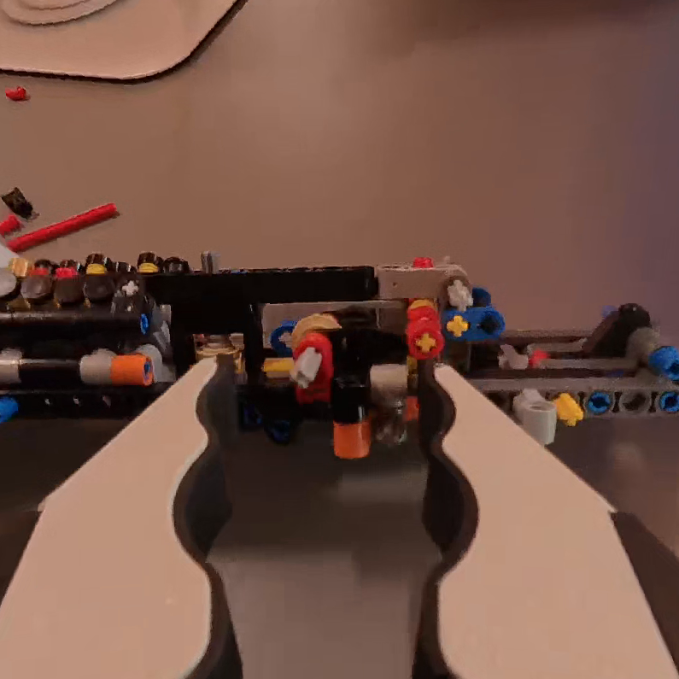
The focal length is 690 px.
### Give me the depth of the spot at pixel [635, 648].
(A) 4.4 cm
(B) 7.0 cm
(B)

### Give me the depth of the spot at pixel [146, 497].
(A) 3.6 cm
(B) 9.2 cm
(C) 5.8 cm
(B)

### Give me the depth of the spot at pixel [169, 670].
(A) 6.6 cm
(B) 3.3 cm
(A)

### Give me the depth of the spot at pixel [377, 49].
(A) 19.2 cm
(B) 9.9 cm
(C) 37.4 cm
(C)

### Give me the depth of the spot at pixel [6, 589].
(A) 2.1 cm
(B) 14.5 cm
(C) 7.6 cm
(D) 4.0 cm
(C)

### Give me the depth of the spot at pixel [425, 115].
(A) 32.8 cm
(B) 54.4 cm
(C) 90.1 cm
(A)

